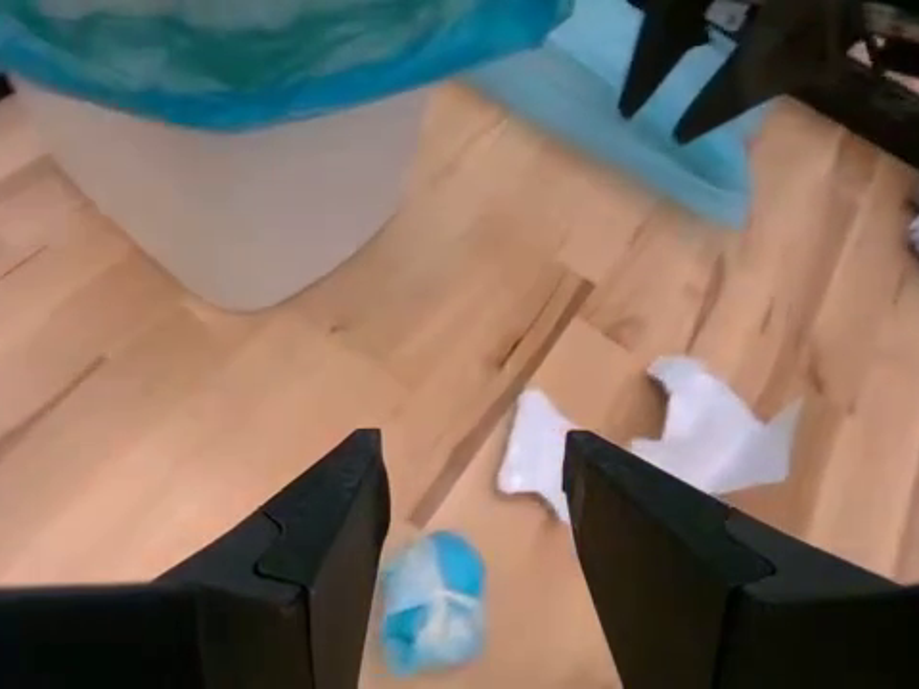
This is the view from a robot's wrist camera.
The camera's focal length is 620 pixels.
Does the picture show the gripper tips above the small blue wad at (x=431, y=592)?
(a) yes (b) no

(a)

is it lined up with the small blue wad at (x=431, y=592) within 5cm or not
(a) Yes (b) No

(b)

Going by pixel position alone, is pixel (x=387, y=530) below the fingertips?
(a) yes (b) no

(a)

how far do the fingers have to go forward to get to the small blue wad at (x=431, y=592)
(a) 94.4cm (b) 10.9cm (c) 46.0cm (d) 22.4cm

(b)

